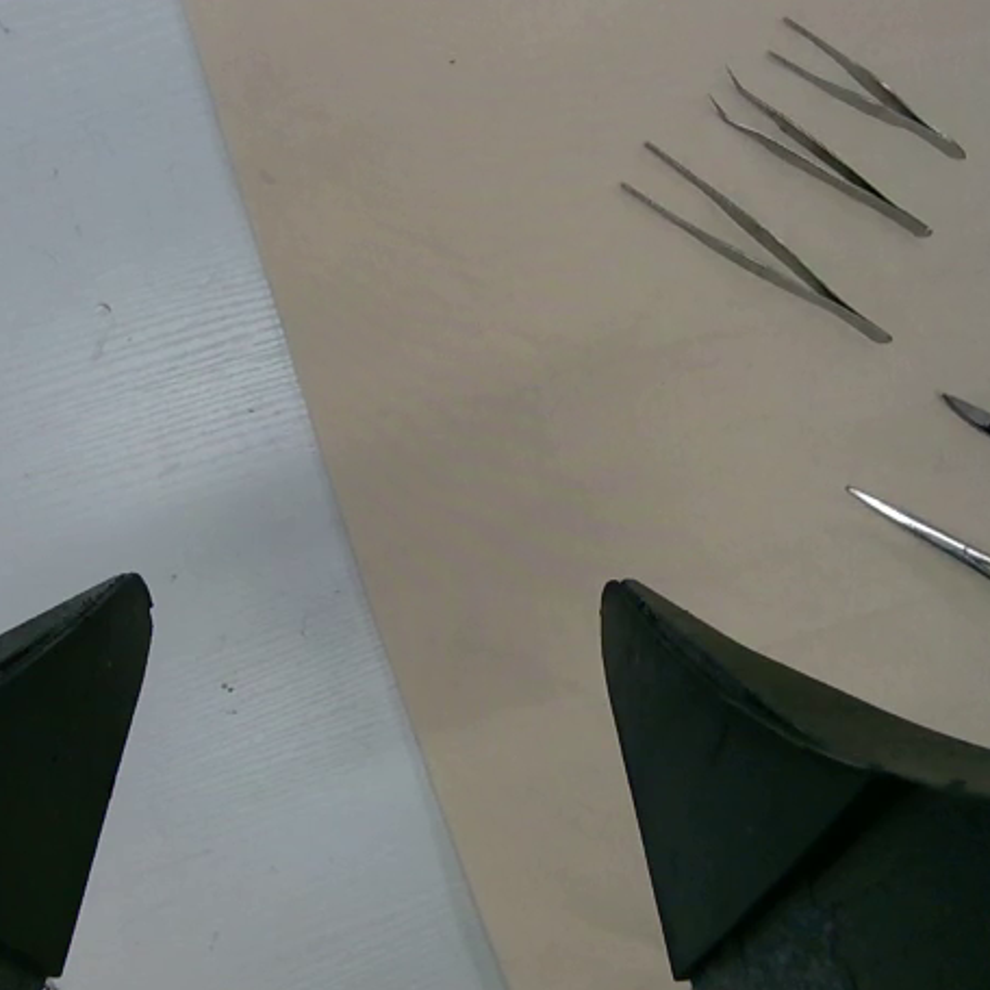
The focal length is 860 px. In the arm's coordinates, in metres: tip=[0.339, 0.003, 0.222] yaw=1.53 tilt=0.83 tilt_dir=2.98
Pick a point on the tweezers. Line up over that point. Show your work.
Tweezers: at (884, 107)
Spot straight below the gripper: (334, 508)
Error right in the image ≈ 0.237 m
Error up in the image ≈ 0.176 m
Image right, in the arm's axes = (cos(yaw), sin(yaw)) = (cos(1.53), sin(1.53)) = (0.041, 0.999)
Image up, in the arm's axes = (-sin(yaw), cos(yaw)) = (-0.999, 0.041)
Move = error right × image right + error up × image up = 0.237 × (0.041, 0.999) + 0.176 × (-0.999, 0.041) = (-0.166, 0.244) m
New position = tip + move = (0.339, 0.003) + (-0.166, 0.244) = (0.173, 0.247) m
Distance to move = √((-0.166)² + 0.244²) = 0.295 m
Lined up before moving (within 0.02 m)? 0.295 ≥ 0.02, so no
